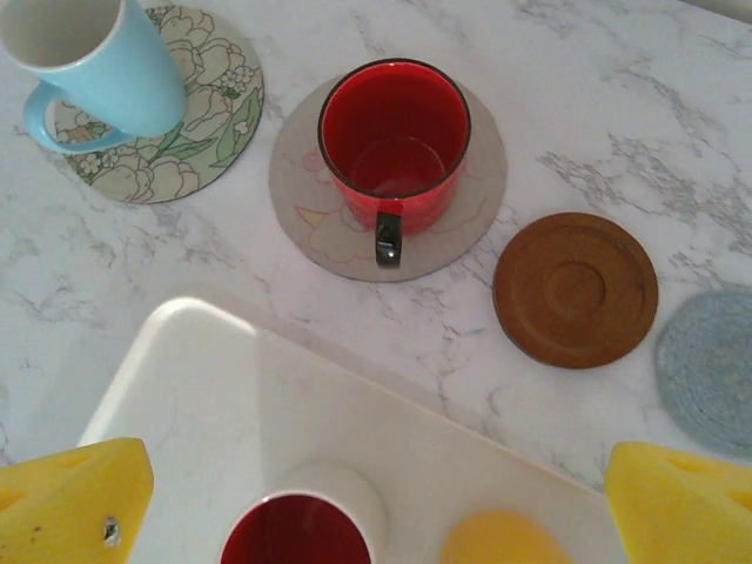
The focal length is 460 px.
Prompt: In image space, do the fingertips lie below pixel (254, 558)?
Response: No.

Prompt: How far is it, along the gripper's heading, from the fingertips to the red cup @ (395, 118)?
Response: ~26.8 cm.

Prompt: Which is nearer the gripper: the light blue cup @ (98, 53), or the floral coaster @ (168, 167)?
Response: The light blue cup.

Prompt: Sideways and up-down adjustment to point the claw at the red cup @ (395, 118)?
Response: Right by 1.0 cm; up by 4.4 cm.

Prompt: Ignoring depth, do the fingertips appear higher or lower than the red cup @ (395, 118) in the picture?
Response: Lower.

